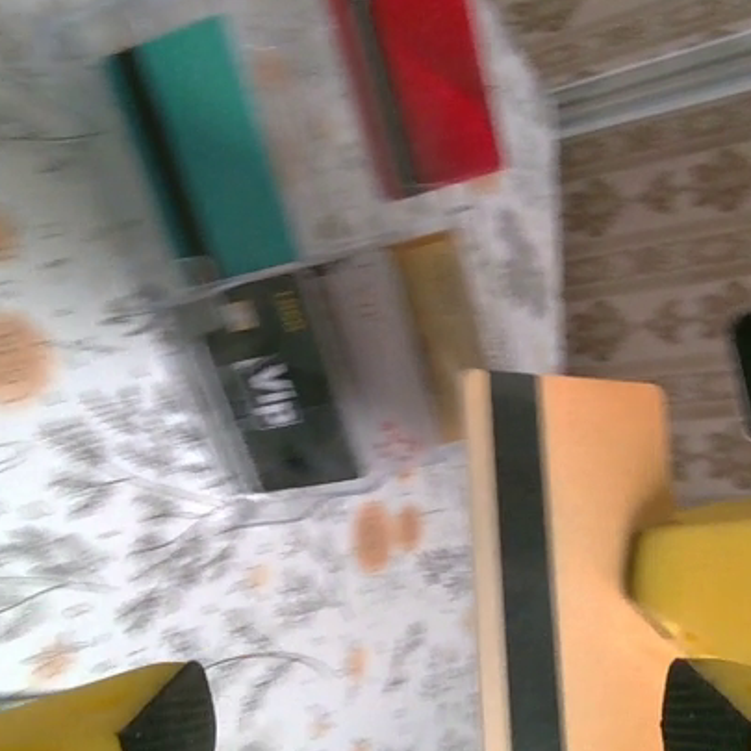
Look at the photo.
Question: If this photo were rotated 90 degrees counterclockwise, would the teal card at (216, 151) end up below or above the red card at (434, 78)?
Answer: below

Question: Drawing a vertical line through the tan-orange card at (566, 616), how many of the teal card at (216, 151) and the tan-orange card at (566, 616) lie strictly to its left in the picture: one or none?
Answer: one

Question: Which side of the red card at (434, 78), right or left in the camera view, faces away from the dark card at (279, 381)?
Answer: right

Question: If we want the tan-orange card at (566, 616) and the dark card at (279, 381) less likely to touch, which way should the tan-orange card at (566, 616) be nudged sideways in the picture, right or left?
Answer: right

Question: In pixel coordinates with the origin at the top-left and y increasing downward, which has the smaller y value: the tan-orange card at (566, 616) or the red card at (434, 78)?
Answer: the red card

